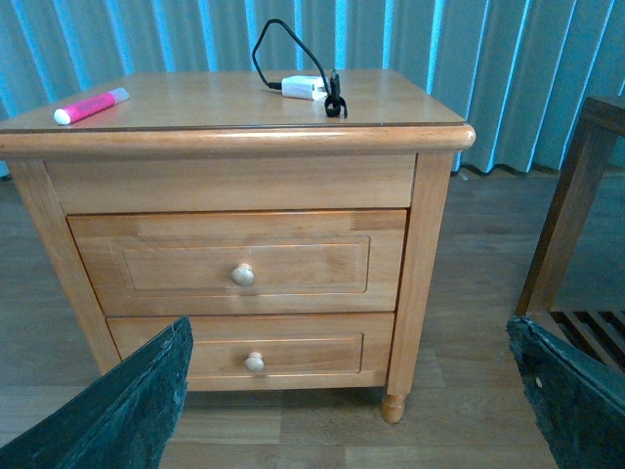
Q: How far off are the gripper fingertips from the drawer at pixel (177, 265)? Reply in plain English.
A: Around 387 millimeters, I'd say.
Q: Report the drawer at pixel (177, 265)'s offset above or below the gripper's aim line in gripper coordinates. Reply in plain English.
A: Move the gripper 182 millimeters down.
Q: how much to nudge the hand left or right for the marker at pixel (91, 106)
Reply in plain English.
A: That's 252 millimeters left.
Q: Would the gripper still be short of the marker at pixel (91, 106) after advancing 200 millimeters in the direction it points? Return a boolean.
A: true
